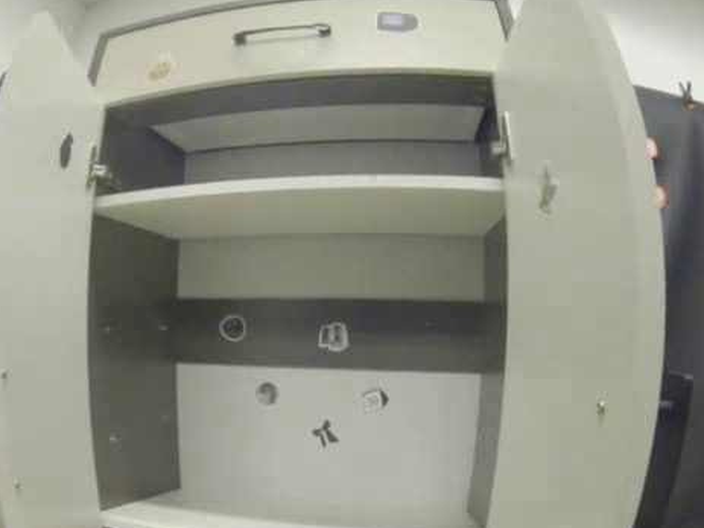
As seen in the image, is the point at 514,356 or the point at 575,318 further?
the point at 514,356

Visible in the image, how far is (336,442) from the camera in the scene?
79.4cm

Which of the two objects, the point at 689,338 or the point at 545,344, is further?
the point at 689,338

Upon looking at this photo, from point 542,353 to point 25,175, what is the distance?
0.507m

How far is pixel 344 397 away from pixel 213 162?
529mm

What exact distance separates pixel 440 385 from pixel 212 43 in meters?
0.688

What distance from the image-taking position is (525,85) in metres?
0.396

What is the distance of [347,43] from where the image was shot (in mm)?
539

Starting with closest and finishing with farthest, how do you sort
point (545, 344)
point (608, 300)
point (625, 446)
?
point (625, 446) → point (608, 300) → point (545, 344)

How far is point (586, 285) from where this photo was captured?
282 mm

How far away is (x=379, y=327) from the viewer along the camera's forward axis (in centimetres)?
81.5

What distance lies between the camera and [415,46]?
53.0 cm

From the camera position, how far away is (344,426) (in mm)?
798

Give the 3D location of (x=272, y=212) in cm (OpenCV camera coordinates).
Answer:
(-9.9, -7.8, 62.2)

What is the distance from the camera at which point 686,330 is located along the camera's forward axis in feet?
3.087

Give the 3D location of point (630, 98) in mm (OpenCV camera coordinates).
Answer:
(151, -114, 225)

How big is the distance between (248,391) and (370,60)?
0.637 m

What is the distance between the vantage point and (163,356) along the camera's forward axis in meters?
0.771

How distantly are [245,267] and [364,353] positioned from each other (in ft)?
0.878

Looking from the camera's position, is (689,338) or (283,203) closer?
(283,203)

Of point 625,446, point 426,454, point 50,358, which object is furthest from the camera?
point 426,454

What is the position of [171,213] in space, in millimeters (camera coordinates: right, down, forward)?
(-230, -82, 605)

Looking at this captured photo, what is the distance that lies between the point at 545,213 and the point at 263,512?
655 millimetres
